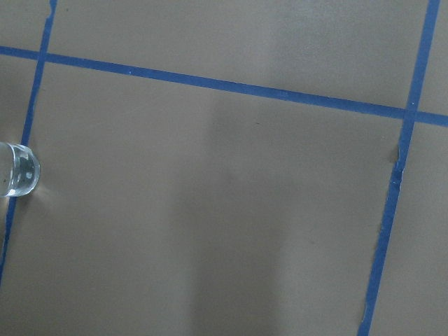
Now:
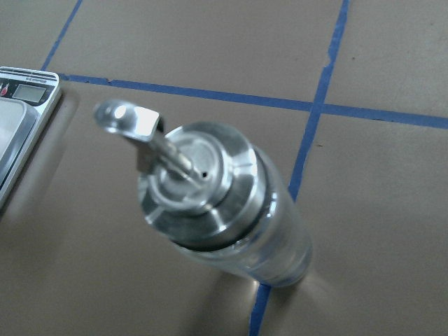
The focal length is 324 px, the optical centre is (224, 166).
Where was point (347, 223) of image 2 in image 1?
[61, 149]
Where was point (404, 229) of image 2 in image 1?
[93, 150]
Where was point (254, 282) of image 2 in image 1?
[6, 195]
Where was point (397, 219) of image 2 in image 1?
[90, 143]
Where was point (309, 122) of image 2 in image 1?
[36, 70]
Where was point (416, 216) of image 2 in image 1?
[101, 140]
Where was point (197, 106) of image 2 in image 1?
out of view
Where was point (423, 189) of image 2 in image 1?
[106, 121]
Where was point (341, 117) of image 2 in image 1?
[58, 65]
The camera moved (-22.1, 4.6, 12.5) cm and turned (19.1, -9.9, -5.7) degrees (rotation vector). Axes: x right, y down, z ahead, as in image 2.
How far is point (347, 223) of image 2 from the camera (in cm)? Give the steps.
Same point in image 1: (61, 149)
Lens distortion: small
Corrected for the turn = (61, 149) rotated by (-19.1, 9.9, 5.7) degrees = (120, 244)
Shift in x = 120 - 347 = -227 px
Pixels from centre = 120 - 224 = -104 px
Depth = (focal length * move right - pixels from centre * move ahead) / shift = (324 * (-22.1) - (-104) * 12.5) / (-227) = (-7160.4 - (-1300)) / (-227) = -5860.4 / (-227) = 25.8 cm
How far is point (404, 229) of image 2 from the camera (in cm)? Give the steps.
Same point in image 1: (93, 150)
Lens distortion: small
Corrected for the turn = (93, 150) rotated by (-19.1, 9.9, 5.7) degrees = (148, 248)
Shift in x = 148 - 404 = -256 px
Pixels from centre = 148 - 224 = -76 px
Depth = (focal length * move right - pixels from centre * move ahead) / shift = (324 * (-22.1) - (-76) * 12.5) / (-256) = (-7160.4 - (-950)) / (-256) = -6210.4 / (-256) = 24.3 cm
